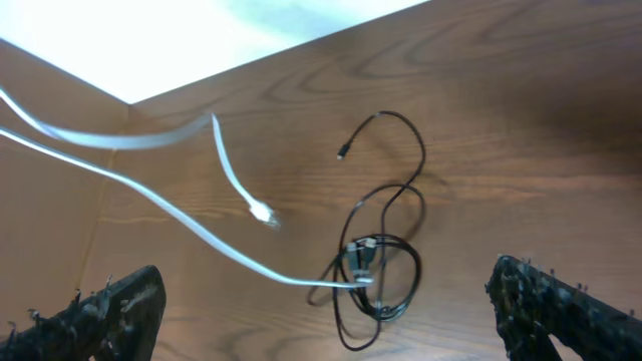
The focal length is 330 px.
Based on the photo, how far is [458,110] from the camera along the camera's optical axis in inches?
18.11

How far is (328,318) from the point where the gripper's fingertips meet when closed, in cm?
39.9

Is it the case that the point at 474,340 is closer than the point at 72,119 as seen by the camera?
Yes

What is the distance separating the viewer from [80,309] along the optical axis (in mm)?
68

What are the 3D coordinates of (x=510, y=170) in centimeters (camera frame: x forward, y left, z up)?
(40.5, -24.0, 1.0)

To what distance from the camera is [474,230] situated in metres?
0.40

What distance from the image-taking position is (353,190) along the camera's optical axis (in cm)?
50.3

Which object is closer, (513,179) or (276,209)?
(513,179)

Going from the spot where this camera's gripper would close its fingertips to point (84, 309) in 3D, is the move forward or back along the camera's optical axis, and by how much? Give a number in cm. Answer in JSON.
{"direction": "back", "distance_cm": 2.7}

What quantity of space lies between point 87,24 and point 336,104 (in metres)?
0.54

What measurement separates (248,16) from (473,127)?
17.38 inches

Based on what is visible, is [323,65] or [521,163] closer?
[521,163]

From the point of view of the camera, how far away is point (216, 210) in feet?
2.08

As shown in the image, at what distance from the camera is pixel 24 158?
737mm

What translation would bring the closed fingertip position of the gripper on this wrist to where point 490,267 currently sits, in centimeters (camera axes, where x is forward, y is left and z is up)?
(28.9, -20.4, -7.0)

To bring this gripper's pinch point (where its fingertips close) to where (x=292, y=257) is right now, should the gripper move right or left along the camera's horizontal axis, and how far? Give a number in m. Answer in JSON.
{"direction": "left", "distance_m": 0.041}

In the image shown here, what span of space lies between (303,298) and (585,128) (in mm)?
426

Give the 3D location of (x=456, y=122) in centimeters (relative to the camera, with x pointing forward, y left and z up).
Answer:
(45.6, -19.5, 7.9)

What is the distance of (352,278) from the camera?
0.46 m

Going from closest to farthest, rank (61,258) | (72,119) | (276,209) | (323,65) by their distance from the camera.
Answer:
1. (276,209)
2. (323,65)
3. (61,258)
4. (72,119)

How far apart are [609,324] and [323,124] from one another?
0.53 metres

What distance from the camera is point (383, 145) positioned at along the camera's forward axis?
19.72 inches

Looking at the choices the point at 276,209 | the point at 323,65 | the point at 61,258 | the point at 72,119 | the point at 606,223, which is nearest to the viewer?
the point at 606,223

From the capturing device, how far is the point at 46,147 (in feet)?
2.53

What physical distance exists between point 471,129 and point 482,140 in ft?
0.07

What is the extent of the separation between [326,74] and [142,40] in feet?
1.35

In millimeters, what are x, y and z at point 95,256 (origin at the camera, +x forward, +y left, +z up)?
(789, 543, -189)
